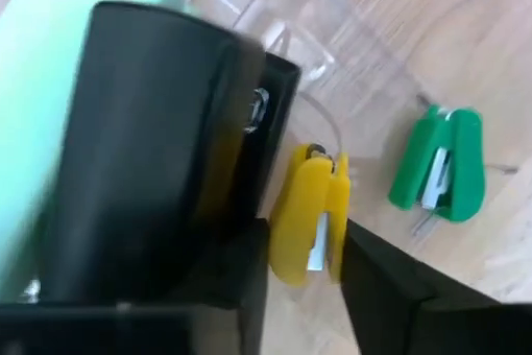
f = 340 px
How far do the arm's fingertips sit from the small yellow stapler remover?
Roughly 1.6 cm

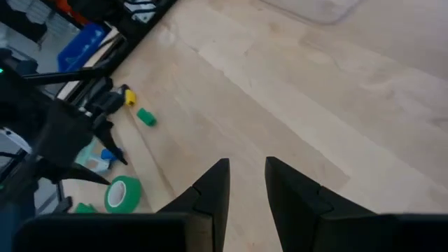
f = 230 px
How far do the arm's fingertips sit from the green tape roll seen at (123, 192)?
Roughly 34.0 cm

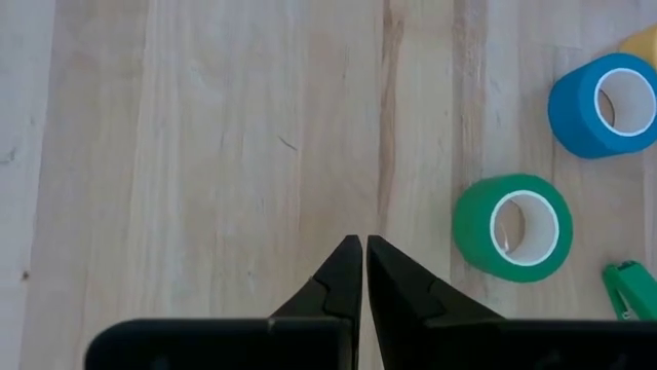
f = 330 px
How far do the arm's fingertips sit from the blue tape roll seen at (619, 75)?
Roughly 21.5 cm

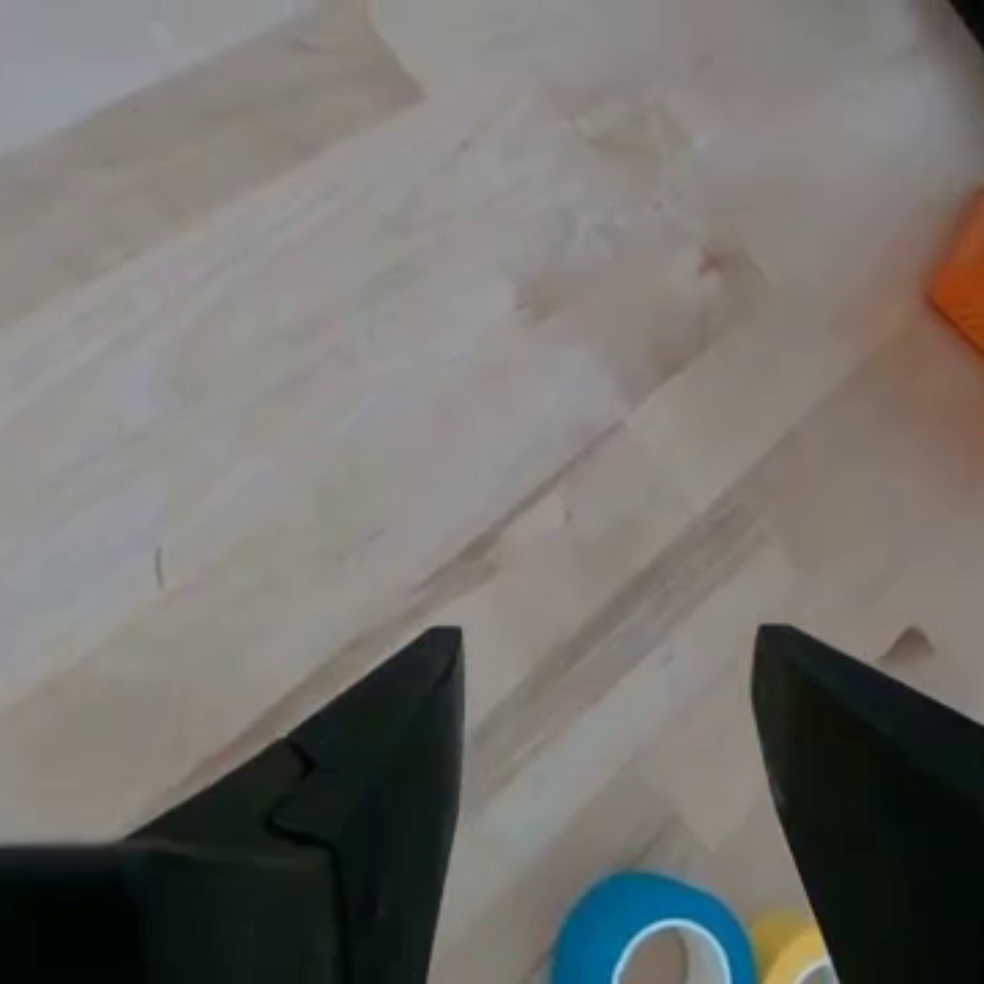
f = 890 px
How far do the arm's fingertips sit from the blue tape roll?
Roughly 20.4 cm

